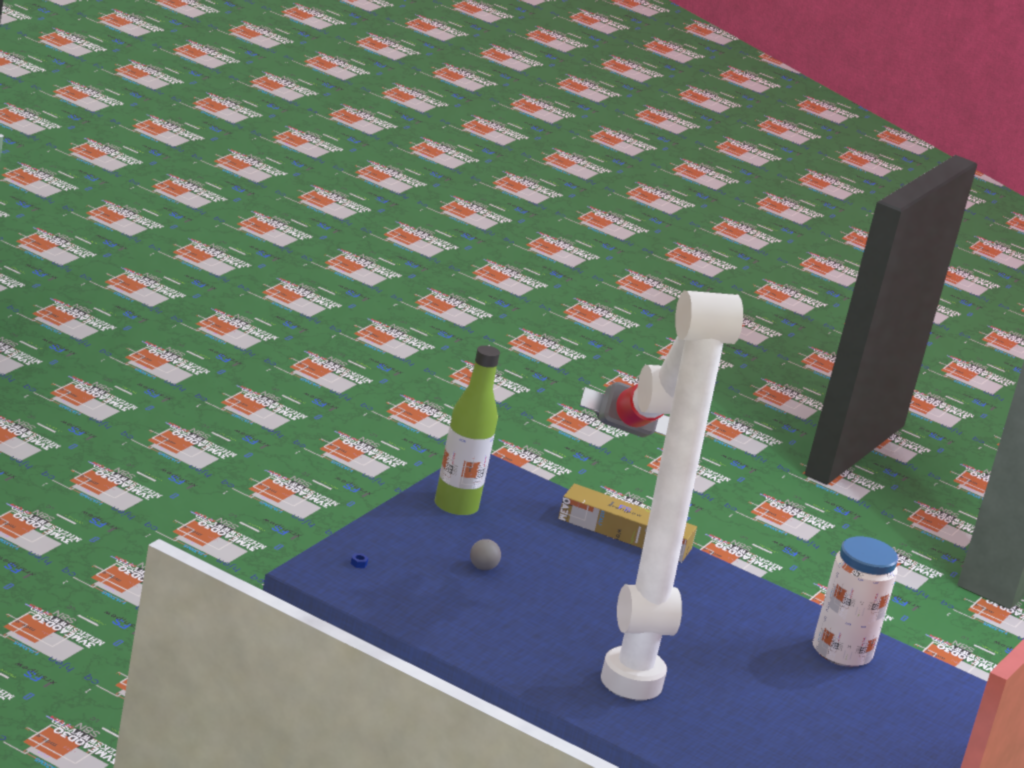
Measured from the camera, pixel [896, 593] is 538 cm away.
The estimated depth of the ball at pixel [485, 554] from the camera is 389 cm.
Measured from the camera, the bottle at pixel [470, 439] is 398 cm away.
